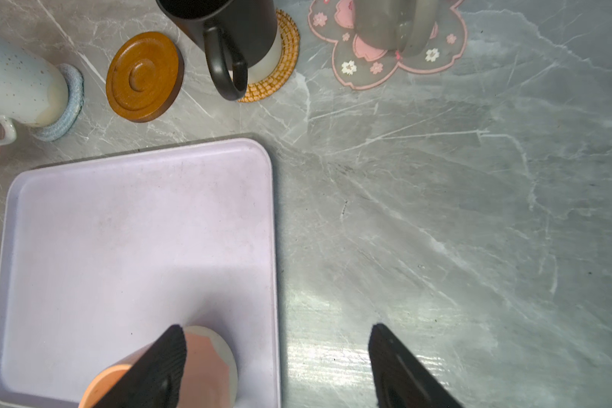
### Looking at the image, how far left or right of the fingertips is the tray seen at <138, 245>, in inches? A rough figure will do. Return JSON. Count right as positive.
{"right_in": -6}

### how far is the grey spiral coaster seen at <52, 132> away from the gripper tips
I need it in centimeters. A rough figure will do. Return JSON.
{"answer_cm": 43}

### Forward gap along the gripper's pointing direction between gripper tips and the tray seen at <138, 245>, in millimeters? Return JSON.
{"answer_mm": 178}

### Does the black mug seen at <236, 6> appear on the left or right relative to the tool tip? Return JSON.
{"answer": "left"}

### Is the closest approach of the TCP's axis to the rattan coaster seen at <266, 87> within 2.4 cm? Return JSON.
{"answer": false}

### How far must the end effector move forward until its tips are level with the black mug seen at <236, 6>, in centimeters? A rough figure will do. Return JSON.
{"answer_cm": 16}

